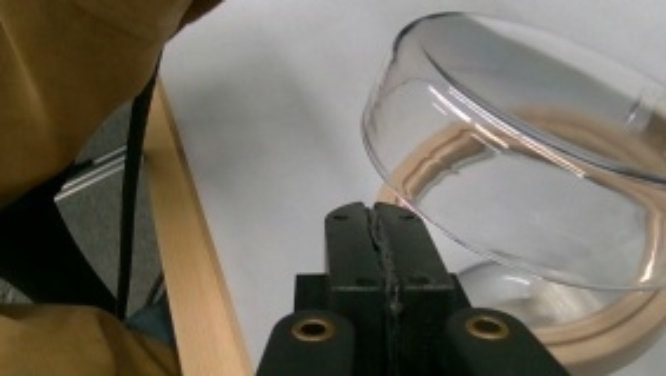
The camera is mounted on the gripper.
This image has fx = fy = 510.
(1) How far back is the surface at column 189, row 104 relative to the surface at column 198, row 299, as seen by the camera (cm)?
Solution: 8
(2) Check: the surface at column 523, row 299 nearer than 10 cm to camera?
Solution: No.
(3) which of the surface at column 333, row 36 and the surface at column 627, row 29 does the camera see from farther away
Solution: surface at column 333, row 36
(4) What is the distance between the camera and the surface at column 191, row 160 (cm)?
Solution: 31
